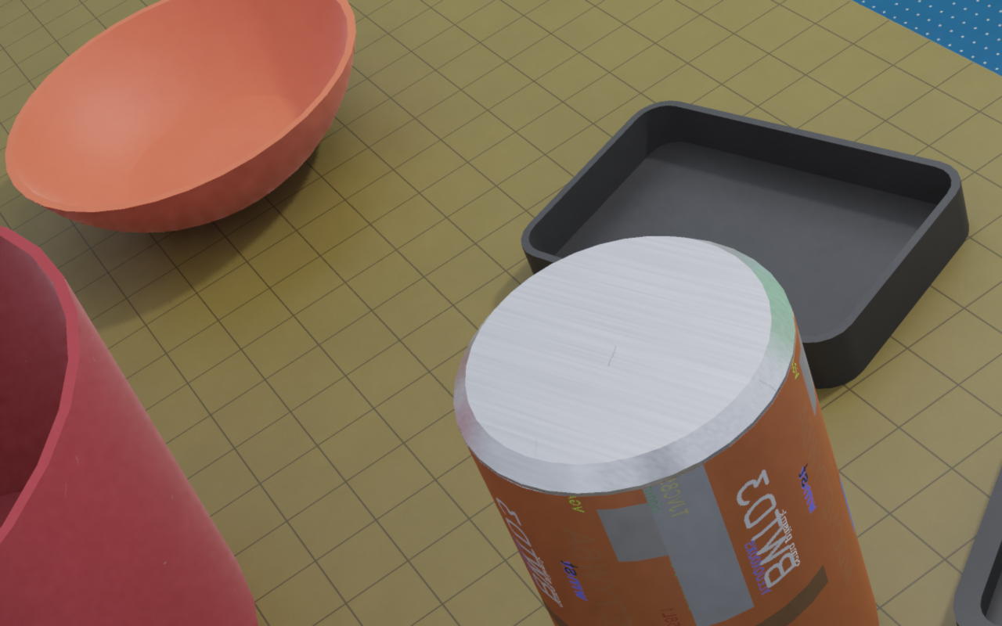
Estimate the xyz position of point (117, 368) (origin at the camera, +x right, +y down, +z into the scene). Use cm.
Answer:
(-9.9, 1.4, 44.6)

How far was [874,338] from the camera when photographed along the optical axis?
0.48 metres

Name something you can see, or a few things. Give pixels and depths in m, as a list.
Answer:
- bowl (183, 112): 0.692 m
- can (661, 444): 0.335 m

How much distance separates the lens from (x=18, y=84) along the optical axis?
2.517ft

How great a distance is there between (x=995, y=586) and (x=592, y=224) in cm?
19.8

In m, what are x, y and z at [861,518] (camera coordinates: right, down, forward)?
(0.093, 0.053, 0.447)

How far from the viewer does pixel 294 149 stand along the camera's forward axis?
1.982 feet

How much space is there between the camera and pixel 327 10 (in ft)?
2.16

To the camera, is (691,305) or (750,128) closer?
(691,305)

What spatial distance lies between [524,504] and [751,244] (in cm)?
20.5

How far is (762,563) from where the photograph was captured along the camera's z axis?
0.36 m

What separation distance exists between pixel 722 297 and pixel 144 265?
12.87 inches

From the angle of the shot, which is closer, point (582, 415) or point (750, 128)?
point (582, 415)

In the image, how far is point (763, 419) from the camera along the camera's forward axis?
0.34 metres

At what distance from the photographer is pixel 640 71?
0.62 meters

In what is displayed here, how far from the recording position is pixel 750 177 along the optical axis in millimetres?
556

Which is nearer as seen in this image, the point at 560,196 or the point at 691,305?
the point at 691,305

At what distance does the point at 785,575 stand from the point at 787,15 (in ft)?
1.00
